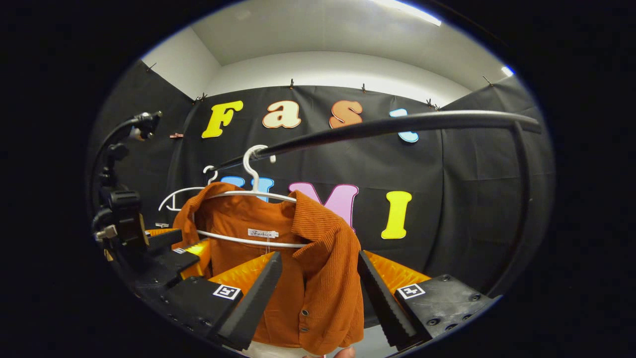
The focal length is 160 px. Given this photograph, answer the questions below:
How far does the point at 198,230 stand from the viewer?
220mm

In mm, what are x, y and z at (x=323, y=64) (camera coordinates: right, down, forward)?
(49, -1359, 1178)

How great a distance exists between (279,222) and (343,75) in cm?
151.1

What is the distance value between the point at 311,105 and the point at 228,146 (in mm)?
583

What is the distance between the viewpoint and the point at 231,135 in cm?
82.9

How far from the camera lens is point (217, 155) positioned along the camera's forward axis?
2.648 feet

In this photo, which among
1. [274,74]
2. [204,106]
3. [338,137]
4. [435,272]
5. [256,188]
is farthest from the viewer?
[274,74]

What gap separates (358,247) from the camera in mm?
267

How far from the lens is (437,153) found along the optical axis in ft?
2.728

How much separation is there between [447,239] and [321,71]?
1820 mm

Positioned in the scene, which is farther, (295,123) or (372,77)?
(372,77)

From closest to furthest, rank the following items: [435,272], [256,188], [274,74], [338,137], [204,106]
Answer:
[338,137], [256,188], [435,272], [204,106], [274,74]

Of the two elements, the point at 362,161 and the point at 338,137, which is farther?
the point at 362,161

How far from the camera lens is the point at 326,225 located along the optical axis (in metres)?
0.255

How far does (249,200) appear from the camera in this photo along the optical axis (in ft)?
0.930

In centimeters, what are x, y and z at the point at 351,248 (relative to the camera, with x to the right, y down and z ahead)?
(5.8, 13.5, 26.1)

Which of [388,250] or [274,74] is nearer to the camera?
[388,250]

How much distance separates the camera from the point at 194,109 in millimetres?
833

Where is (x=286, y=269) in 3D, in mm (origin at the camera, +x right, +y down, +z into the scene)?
(-63, 192, 263)

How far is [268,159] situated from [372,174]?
1.849 ft

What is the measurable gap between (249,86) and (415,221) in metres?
1.646

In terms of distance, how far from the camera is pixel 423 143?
84.0 centimetres

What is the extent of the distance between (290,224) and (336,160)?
1.957 feet
